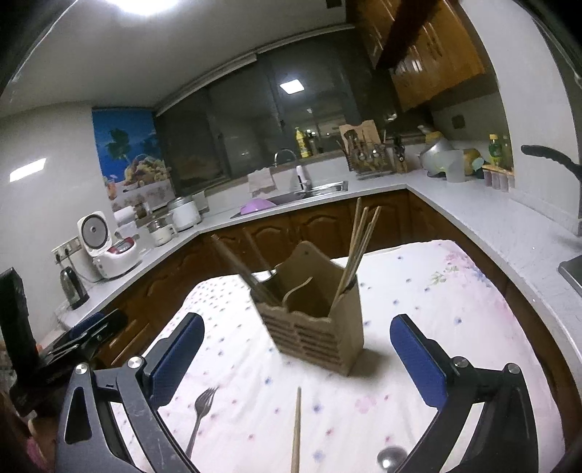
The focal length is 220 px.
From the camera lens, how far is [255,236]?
4.764 ft

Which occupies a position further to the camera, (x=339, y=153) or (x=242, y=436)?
(x=339, y=153)

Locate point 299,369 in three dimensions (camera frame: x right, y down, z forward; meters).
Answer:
(0.006, 0.193, 0.324)

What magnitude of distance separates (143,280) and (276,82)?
191.4 cm

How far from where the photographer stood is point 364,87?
1.470m

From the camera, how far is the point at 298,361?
0.341 metres

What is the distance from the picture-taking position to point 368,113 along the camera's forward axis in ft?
5.100

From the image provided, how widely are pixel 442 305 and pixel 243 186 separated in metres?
1.865

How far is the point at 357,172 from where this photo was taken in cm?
149.4

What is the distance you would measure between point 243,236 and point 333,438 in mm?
1368

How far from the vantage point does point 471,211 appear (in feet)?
1.735

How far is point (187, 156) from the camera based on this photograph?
6.768 ft

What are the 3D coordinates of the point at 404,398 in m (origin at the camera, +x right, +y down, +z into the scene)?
(0.141, 0.194, 0.218)

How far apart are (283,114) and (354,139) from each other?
0.758 metres

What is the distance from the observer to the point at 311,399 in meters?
0.265

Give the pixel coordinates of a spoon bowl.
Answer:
[391,458]

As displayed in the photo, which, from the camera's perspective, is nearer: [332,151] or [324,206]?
[324,206]

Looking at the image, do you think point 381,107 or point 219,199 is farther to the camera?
point 219,199
